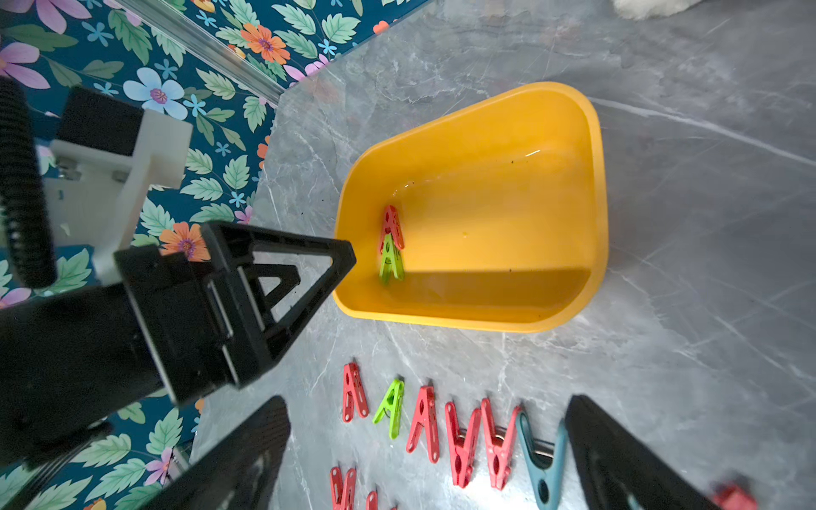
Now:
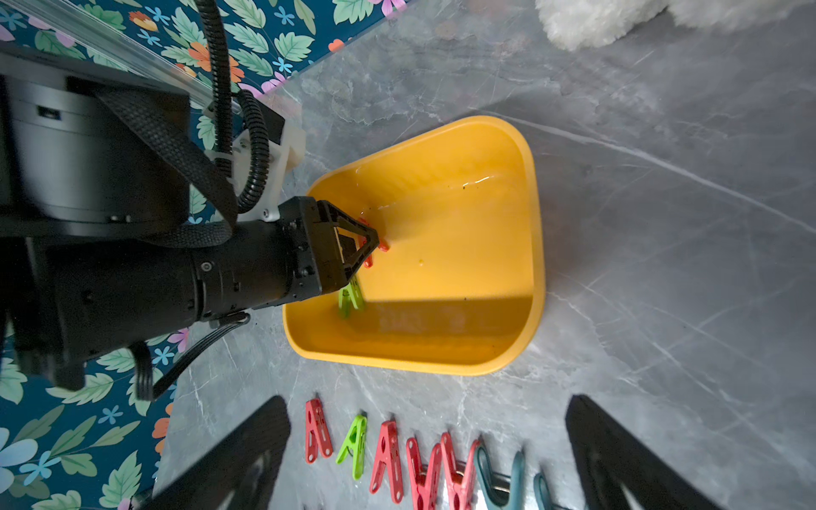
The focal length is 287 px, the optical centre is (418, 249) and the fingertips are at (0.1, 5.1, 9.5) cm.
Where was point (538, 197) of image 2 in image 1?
[603, 163]
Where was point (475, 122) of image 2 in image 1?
[535, 89]
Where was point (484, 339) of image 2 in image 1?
[528, 309]
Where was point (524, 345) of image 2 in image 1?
[573, 314]
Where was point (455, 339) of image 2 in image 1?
[498, 308]
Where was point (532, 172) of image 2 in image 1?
[597, 136]
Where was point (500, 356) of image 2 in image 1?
[545, 321]
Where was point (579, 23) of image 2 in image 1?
out of view
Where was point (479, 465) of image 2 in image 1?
[522, 429]
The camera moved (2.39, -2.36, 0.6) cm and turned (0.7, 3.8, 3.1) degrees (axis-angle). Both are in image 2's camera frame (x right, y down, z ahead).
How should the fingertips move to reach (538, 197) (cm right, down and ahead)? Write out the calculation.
Same point in image 1: (603, 163)
Lens distortion: small
Corrected for the turn = (603, 163) rotated by (-0.7, -3.8, -3.1) degrees = (572, 161)
Parallax in y = 161 − 197 = -36 px
Pixels from centre = 161 − 249 = -88 px
Depth = (focal length × move down − pixels from centre × move ahead) / parallax = (287 × (-2.36) − (-88) × 0.6) / (-36) = (-677.32 − (-52.8)) / (-36) = -624.52 / (-36) = 17.3 cm
Right of the camera ≈ 7.2 cm
Down from the camera ≈ -2.9 cm
Offset = (right, down, depth) − fingertips = (7.2, -2.9, 17.3) − (0.1, 5.1, 9.5) = (7.1, -8.0, 7.8) cm
Between the fingers? no
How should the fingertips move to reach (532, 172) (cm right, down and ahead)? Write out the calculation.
Same point in image 1: (597, 136)
Lens distortion: small
Corrected for the turn = (597, 136) rotated by (-0.7, -3.8, -3.1) degrees = (565, 136)
Parallax in y = 136 − 172 = -36 px
Pixels from centre = 136 − 249 = -113 px
Depth = (focal length × move down − pixels from centre × move ahead) / parallax = (287 × (-2.36) − (-113) × 0.6) / (-36) = (-677.32 − (-67.8)) / (-36) = -609.52 / (-36) = 16.9 cm
Right of the camera ≈ 6.7 cm
Down from the camera ≈ -4.2 cm
Offset = (right, down, depth) − fingertips = (6.7, -4.2, 16.9) − (0.1, 5.1, 9.5) = (6.6, -9.3, 7.4) cm
Between the fingers? no
